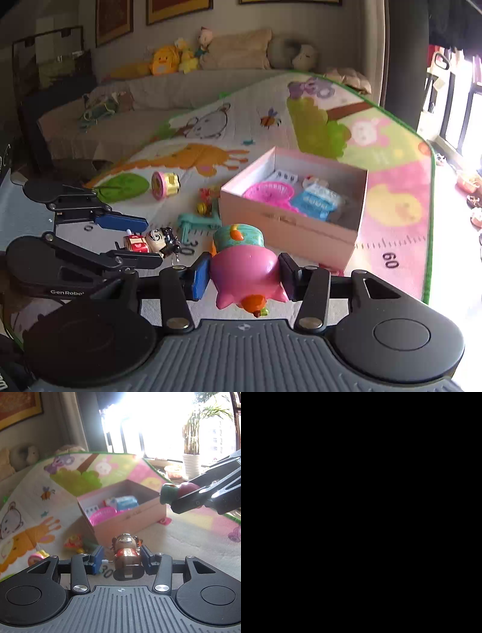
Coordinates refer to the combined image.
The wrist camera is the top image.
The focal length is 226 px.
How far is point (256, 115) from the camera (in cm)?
71.2
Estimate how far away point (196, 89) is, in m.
1.366
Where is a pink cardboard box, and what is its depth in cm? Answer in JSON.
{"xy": [286, 224], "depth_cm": 28.3}
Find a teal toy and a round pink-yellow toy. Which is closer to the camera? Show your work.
Teal toy: pixel (196, 223), depth ~ 33.2 cm
Round pink-yellow toy: pixel (165, 183), depth ~ 39.1 cm
Comparison: 33.2 < 39.1
Closer: teal toy
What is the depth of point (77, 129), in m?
1.342
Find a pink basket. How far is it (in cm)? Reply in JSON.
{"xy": [269, 192], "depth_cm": 39.8}
